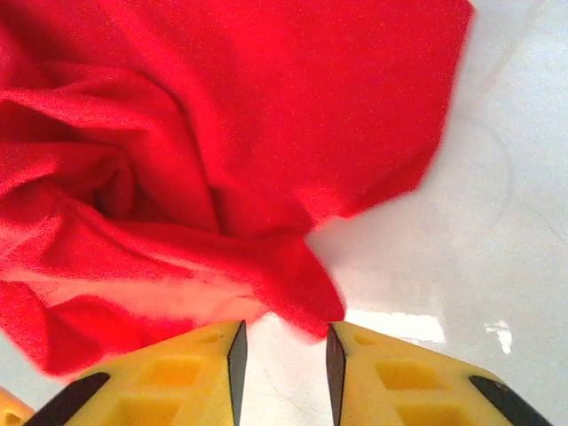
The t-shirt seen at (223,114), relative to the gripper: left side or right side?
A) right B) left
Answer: B
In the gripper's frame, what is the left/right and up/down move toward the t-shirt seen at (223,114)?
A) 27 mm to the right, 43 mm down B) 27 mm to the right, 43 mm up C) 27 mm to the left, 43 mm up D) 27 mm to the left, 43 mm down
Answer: C
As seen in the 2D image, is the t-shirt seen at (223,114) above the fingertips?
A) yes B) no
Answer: A
